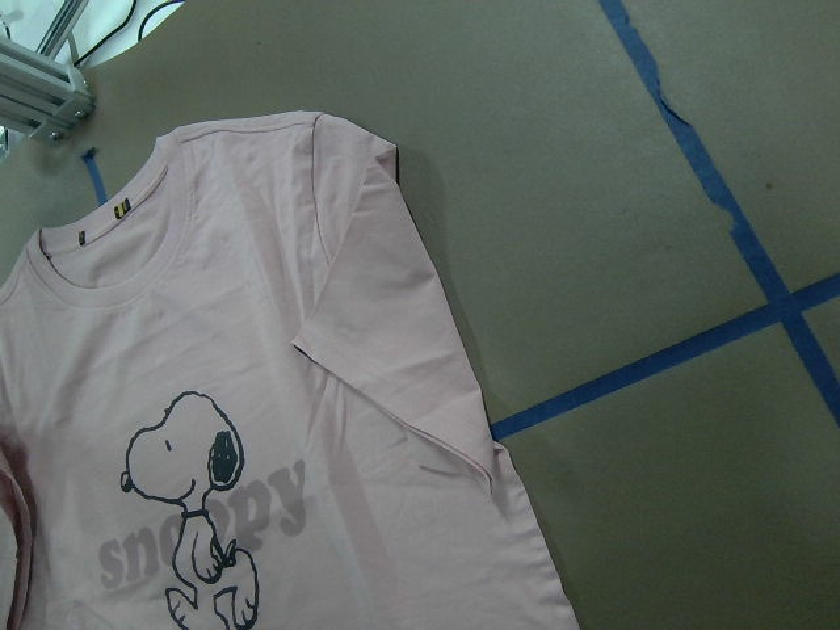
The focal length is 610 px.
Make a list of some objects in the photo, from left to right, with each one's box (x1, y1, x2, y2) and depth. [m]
1. pink t-shirt: [0, 112, 578, 630]; 0.428 m
2. blue tape: [81, 147, 108, 205]; 0.505 m
3. blue tape: [491, 306, 778, 441]; 0.299 m
4. blue tape: [600, 0, 840, 425]; 0.290 m

